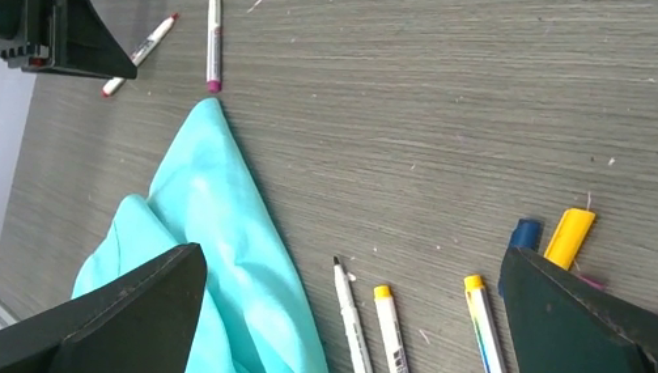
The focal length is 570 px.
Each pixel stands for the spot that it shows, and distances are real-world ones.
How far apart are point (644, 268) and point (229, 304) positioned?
0.912 ft

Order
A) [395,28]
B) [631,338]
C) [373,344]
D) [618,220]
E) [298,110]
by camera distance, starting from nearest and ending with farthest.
[631,338] < [618,220] < [373,344] < [395,28] < [298,110]

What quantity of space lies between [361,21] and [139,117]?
276 mm

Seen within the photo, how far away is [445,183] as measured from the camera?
1.051 ft

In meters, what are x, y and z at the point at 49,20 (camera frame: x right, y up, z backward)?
(-0.234, 0.139, -0.485)

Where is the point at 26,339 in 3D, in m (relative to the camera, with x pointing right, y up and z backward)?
(-0.044, -0.022, -0.085)

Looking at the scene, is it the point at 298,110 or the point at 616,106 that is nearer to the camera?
the point at 616,106

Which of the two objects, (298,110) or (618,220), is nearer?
(618,220)

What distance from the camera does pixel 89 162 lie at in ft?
2.024

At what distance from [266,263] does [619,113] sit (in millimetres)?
237

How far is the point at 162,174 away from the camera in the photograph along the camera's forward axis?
50.1cm

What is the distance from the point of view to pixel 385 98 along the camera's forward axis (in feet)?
1.175

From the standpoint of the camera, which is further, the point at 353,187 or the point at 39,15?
the point at 39,15

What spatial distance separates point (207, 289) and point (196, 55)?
21.1 centimetres

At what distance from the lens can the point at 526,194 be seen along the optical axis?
11.30 inches

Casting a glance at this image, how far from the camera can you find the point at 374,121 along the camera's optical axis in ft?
1.188

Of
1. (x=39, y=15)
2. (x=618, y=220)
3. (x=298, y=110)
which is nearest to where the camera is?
(x=618, y=220)

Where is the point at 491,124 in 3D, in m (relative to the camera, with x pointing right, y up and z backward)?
(0.089, 0.034, -0.306)

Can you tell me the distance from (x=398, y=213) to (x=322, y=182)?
67mm

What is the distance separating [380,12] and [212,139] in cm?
16.5

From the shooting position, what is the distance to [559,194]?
0.275 m

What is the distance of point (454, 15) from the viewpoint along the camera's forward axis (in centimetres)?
33.2

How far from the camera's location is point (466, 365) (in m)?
0.296
